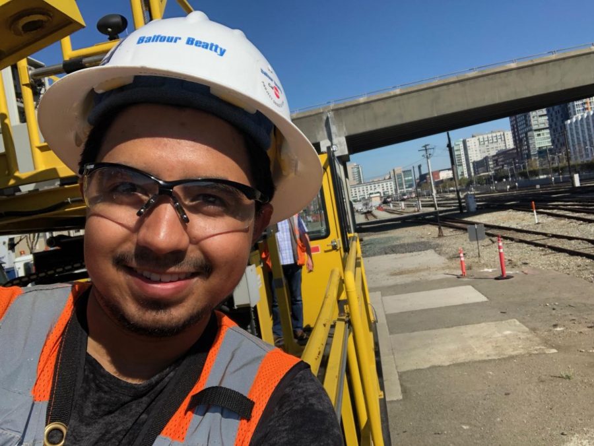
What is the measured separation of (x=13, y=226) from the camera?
13.1 feet

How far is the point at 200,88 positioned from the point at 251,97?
0.47 feet

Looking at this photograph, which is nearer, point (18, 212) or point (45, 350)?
point (45, 350)

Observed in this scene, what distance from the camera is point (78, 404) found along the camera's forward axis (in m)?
1.12

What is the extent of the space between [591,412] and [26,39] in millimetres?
5675

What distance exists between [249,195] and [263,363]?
0.46 meters

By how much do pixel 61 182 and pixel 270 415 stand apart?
2523 millimetres

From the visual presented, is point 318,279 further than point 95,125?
Yes

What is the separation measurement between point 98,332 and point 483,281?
36.6 ft

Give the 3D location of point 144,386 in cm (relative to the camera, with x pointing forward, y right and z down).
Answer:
(117, -40, 43)

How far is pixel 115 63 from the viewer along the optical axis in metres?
1.26

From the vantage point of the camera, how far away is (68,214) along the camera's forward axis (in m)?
3.71

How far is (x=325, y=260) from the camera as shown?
6.70 meters

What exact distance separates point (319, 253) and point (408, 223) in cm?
2868

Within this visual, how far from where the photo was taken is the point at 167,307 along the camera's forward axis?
1.10m

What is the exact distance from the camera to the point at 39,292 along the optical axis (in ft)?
4.42

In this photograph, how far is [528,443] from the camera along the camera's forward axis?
163 inches

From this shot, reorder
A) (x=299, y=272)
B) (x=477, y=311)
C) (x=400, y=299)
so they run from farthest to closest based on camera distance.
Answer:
(x=400, y=299), (x=477, y=311), (x=299, y=272)

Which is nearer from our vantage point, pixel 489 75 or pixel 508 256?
pixel 508 256

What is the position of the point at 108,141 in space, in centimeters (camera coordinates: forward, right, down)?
(123, -52, -22)

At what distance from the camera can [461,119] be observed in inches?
1184

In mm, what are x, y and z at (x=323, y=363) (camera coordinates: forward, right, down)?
(3941, 230, 1244)

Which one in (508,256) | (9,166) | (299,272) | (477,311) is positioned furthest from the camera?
(508,256)
